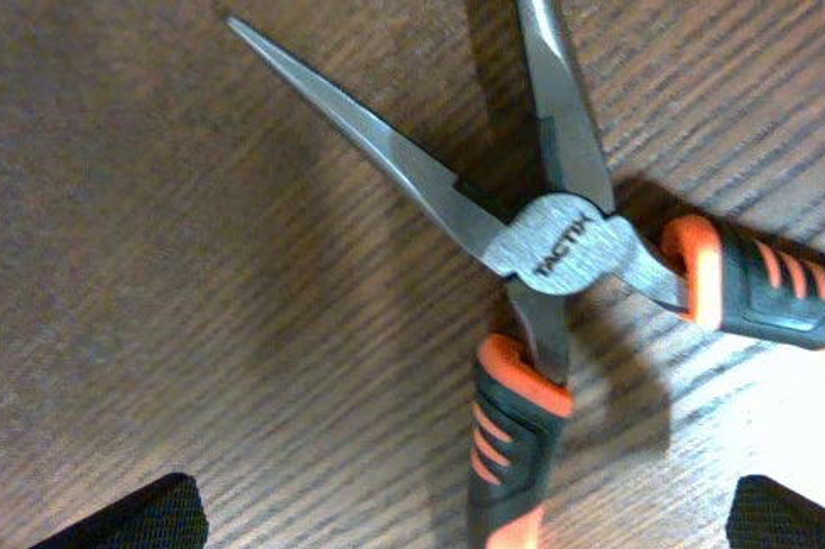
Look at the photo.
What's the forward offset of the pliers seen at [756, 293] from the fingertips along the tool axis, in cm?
about 0.6cm

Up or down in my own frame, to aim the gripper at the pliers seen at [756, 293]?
up

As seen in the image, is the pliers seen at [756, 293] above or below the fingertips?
above

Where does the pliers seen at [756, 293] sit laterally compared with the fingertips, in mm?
45mm right

